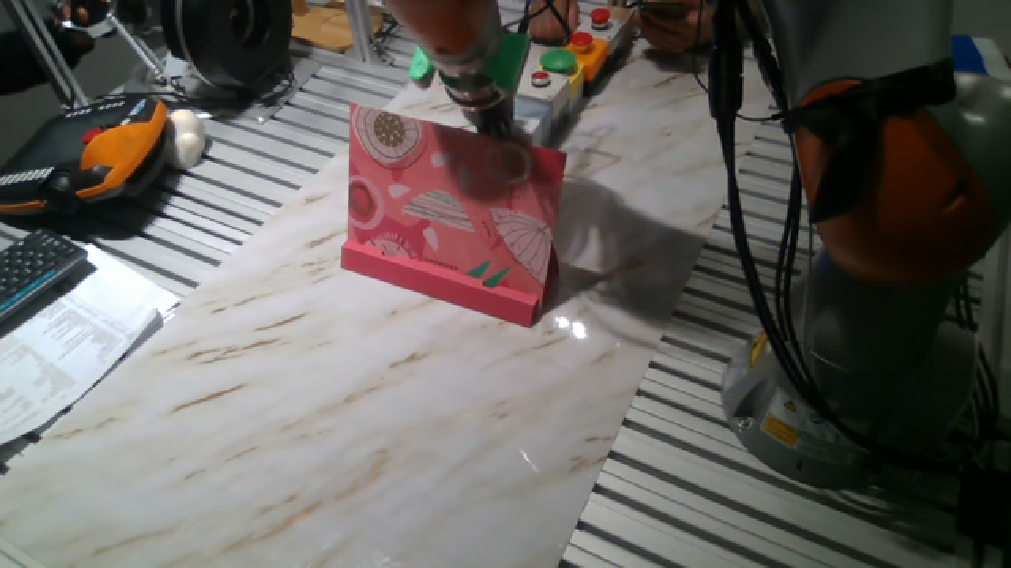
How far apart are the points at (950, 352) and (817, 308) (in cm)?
12.3
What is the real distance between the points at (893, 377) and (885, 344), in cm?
3.4
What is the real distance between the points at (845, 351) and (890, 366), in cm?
4.0
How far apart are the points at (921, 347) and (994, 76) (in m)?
0.236
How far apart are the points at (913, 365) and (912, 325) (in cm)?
3.7
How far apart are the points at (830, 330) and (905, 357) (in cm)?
6.7
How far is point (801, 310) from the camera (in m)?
0.694
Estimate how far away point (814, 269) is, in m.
0.699
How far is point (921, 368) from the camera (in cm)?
66.0
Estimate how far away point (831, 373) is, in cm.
68.0
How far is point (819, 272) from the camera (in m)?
0.694
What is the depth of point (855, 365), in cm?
66.3
